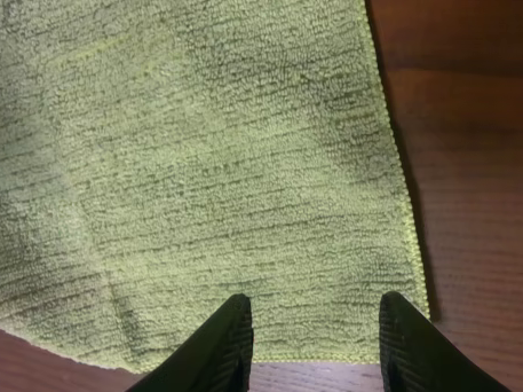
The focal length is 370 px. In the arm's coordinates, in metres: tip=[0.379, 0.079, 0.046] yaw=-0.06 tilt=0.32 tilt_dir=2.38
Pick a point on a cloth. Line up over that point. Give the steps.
Cloth: at (175, 175)
Spot straight below the gripper: (346, 240)
Error right in the image ~ -0.076 m
Error up in the image ~ 0.021 m
Image right, in the arm's axes = (cos(yaw), sin(yaw)) = (cos(-0.06), sin(-0.06)) = (0.998, -0.060)
Image up, in the arm's axes = (-sin(yaw), cos(yaw)) = (0.060, 0.998)
Move = error right * image right + error up * image up = -0.076 * (0.998, -0.060) + 0.021 * (0.060, 0.998) = (-0.075, 0.026) m
Target = tip + move = (0.379, 0.079) + (-0.075, 0.026) = (0.304, 0.105) m
Length of the move = sqrt((-0.075)**2 + 0.026**2) = 0.079 m
Lined up already (within 0.02 m)? 0.079 >= 0.02, so no
